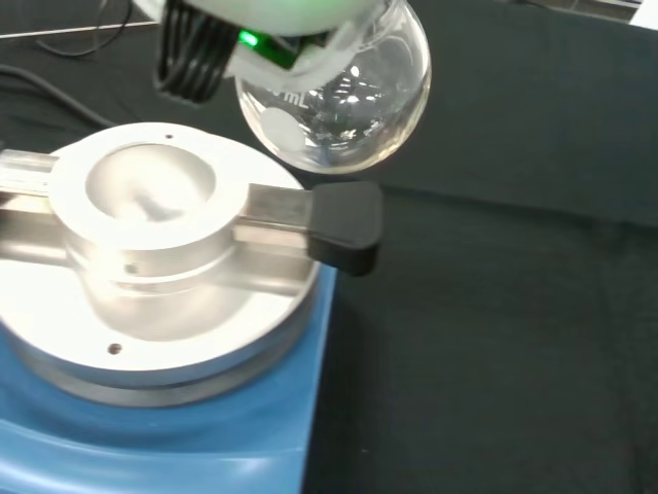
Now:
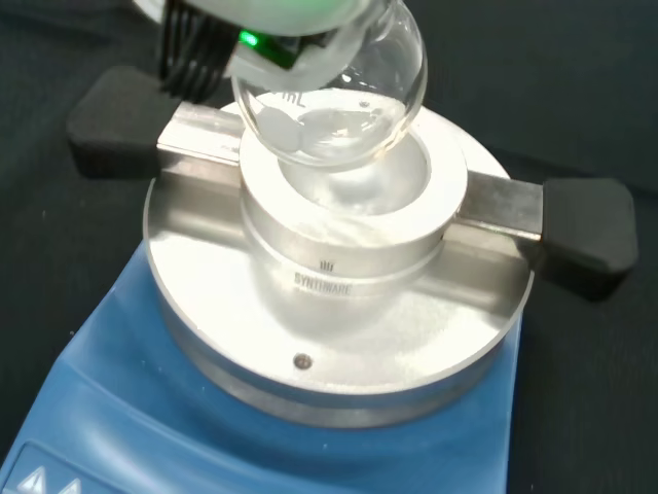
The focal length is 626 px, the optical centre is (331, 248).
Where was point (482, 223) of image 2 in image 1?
[262, 222]
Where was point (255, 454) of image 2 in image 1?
[87, 437]
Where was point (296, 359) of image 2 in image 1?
[110, 348]
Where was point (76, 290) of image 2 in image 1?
out of view
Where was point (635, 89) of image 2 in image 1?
[452, 111]
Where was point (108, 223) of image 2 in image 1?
out of view
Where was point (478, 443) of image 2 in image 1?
[286, 404]
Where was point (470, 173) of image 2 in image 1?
[251, 185]
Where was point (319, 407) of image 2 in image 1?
[138, 388]
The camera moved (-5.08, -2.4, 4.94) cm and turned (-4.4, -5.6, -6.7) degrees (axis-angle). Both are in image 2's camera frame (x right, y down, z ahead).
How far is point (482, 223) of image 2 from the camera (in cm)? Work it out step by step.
Same point in image 1: (262, 222)
Lens distortion: small
Without the rotation = (262, 222) rotated by (4.4, 5.6, 6.7) degrees = (329, 170)
Disparity in x = 329 - 482 = -153 px
Pixels from centre = 329 - 331 = -2 px
Depth = (focal length * move right - pixels from centre * move ahead) / disparity = (626 * (-5.08) - (-2) * 4.94) / (-153) = (-3180.08 - (-9.88)) / (-153) = -3170.2 / (-153) = 20.7 cm
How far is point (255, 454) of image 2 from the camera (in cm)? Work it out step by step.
Same point in image 1: (87, 437)
Lens distortion: small
Without the rotation = (87, 437) rotated by (4.4, 5.6, 6.7) degrees = (142, 356)
Disparity in x = 142 - 255 = -113 px
Pixels from centre = 142 - 331 = -189 px
Depth = (focal length * move right - pixels from centre * move ahead) / disparity = (626 * (-5.08) - (-189) * 4.94) / (-113) = (-3180.08 - (-933.66)) / (-113) = -2246.42 / (-113) = 19.9 cm
